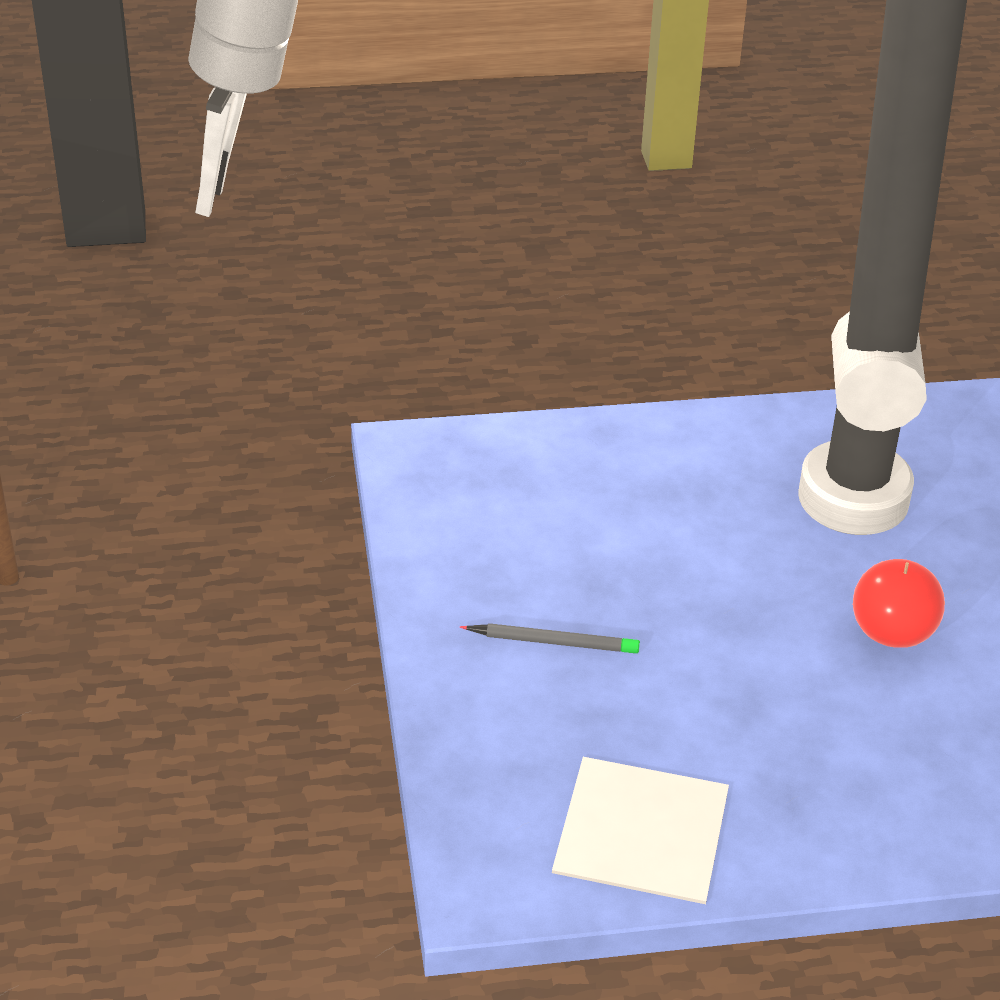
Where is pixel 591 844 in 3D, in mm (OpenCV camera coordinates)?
(65, 245, 1400)

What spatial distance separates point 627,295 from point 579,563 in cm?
144.9

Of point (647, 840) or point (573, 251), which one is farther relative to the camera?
point (573, 251)

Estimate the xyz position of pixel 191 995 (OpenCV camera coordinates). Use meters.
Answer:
(-0.320, 0.514, 2.045)

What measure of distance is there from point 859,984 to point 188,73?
2.13 m

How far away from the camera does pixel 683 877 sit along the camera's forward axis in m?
1.38

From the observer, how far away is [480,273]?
3.06 metres

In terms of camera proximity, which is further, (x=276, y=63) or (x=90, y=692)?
(x=90, y=692)

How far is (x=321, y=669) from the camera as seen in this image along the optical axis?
240.5 centimetres

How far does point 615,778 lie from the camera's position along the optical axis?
4.747 ft

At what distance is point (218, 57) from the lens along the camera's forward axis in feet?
4.70

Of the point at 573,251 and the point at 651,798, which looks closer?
the point at 651,798

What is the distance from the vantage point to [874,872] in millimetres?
1391

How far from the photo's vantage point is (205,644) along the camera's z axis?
95.75 inches

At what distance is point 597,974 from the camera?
207.7 centimetres

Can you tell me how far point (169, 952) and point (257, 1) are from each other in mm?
1093

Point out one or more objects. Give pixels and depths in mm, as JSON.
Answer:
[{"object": "tile", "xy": [642, 830], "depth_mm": 1410}]

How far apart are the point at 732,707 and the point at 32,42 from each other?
2.52 m
